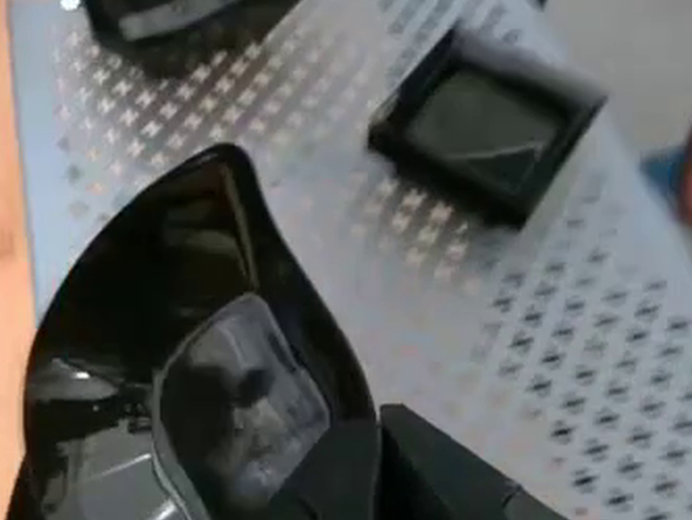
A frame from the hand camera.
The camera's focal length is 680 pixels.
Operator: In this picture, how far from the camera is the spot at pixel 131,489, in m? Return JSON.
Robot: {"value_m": 0.163}
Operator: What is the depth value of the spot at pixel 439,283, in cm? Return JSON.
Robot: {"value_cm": 23.3}
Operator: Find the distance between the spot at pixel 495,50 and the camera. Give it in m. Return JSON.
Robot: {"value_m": 0.253}
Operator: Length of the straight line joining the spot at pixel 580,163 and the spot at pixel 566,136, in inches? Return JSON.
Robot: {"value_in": 1.3}
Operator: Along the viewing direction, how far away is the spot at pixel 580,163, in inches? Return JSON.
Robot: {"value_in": 10.4}
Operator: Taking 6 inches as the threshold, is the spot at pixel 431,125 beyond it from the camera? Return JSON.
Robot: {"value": true}
